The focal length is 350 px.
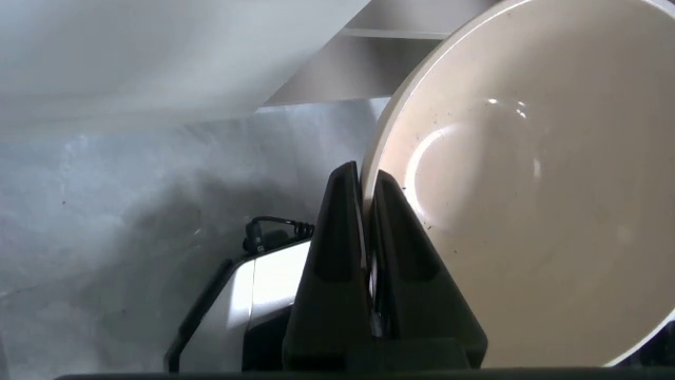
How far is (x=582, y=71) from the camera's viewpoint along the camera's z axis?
135 millimetres

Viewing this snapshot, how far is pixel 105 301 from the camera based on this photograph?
0.596 meters

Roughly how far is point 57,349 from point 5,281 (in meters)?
0.137

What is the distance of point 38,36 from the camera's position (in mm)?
226

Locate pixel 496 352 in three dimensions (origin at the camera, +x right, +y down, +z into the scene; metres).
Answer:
(0.065, 0.065, 0.141)

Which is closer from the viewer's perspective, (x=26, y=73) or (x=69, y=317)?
(x=26, y=73)

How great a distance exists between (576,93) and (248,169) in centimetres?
65.8

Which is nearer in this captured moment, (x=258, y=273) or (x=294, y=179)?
(x=258, y=273)

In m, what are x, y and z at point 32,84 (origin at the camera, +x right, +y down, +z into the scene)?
(-0.266, -0.094, 0.295)

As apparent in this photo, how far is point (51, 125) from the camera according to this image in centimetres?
41.7

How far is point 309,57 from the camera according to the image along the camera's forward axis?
0.395 metres

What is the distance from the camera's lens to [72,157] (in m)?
0.572

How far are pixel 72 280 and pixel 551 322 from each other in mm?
691

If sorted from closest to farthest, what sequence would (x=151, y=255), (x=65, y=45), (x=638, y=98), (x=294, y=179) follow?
(x=638, y=98) → (x=65, y=45) → (x=151, y=255) → (x=294, y=179)

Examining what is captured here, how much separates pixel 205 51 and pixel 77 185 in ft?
1.411

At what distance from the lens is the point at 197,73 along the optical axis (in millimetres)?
360

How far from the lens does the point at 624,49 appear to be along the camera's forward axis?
0.123 m

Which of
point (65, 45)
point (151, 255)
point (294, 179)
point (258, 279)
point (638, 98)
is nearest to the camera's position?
point (638, 98)

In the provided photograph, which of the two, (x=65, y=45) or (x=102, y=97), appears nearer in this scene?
(x=65, y=45)

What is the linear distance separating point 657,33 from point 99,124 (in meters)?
0.558

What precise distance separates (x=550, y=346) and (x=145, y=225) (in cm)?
65.7

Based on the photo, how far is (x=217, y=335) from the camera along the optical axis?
47.0cm

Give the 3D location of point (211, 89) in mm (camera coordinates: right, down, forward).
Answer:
(-157, -129, 424)
